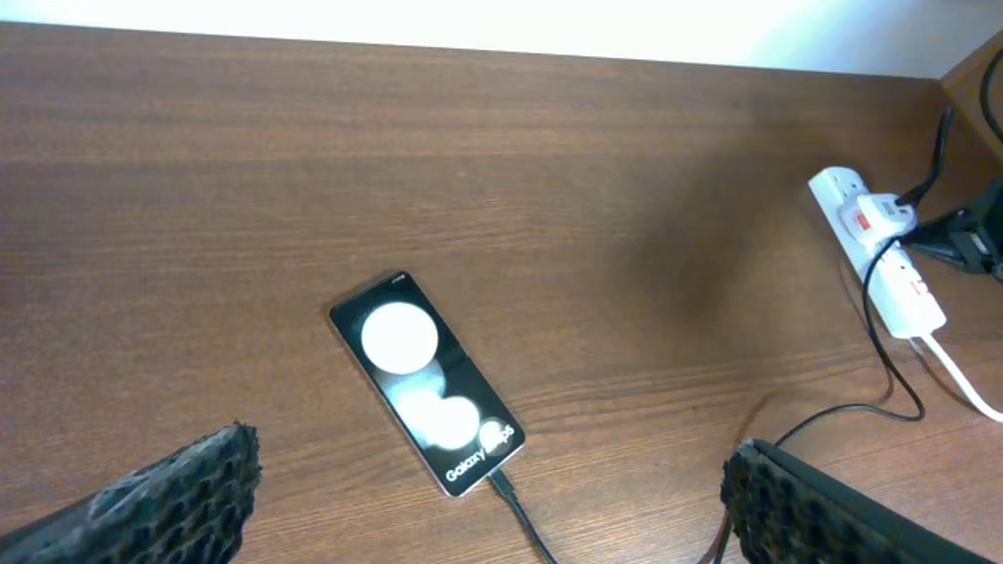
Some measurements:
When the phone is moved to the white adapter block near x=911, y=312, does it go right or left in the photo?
Right

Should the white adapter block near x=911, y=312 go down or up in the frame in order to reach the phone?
Down

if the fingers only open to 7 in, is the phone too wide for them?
No

